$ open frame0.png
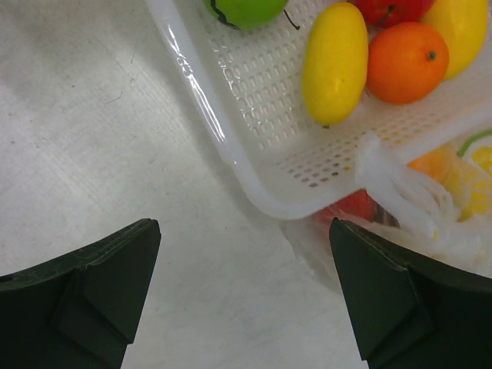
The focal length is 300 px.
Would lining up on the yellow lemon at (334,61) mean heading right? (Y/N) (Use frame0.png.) Y
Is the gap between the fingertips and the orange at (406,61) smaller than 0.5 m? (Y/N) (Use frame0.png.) Y
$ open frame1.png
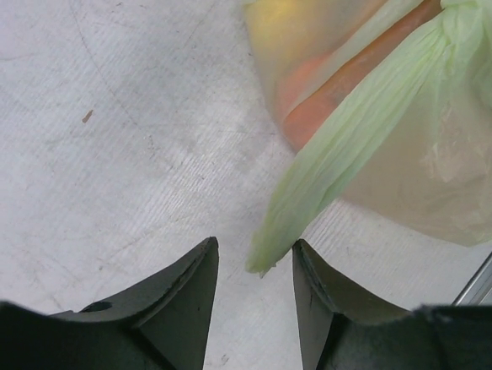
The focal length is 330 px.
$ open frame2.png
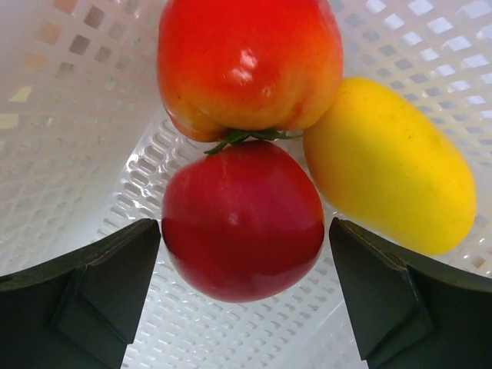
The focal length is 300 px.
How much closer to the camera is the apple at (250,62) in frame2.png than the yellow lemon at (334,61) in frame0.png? 0.159 m
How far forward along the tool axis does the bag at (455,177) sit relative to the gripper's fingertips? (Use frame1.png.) around 0.084 m
